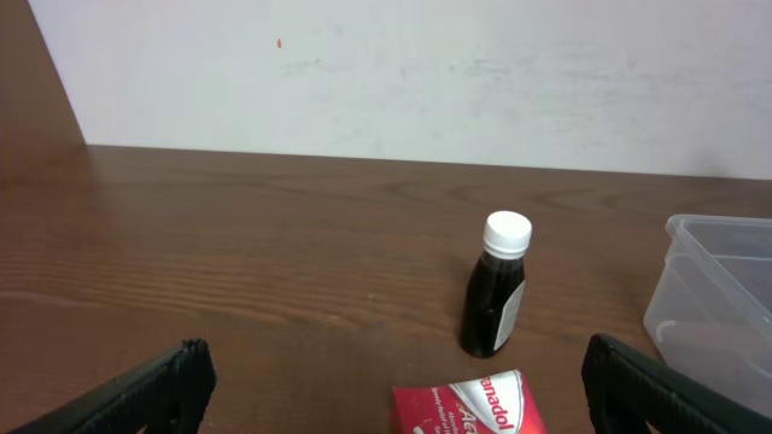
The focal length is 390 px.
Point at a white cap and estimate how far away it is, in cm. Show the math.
Pixel: (508, 227)
Edges: (507, 211), (507, 258)
Size in pixels = 258 - 211 = 47 px
Physical size ~ 3.2 cm
Depth = focal length * physical size / size in pixels = 390 * 3.2 / 47 = 26.6 cm
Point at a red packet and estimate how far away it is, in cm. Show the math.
Pixel: (480, 405)
Edges: (396, 402), (533, 402)
Size in pixels = 533 - 396 = 137 px
Physical size ~ 8.2 cm
Depth = focal length * physical size / size in pixels = 390 * 8.2 / 137 = 23.3 cm
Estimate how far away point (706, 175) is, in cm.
57.4
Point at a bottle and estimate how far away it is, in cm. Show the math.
Pixel: (497, 281)
Edges: (471, 277), (522, 292)
Size in pixels = sqrt((522 - 471)**2 + (292 - 277)**2) = 53 px
Physical size ~ 3.7 cm
Depth = focal length * physical size / size in pixels = 390 * 3.7 / 53 = 27.2 cm
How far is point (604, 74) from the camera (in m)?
0.510
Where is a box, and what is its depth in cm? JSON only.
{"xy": [708, 318], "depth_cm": 23.8}
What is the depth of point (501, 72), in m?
0.521
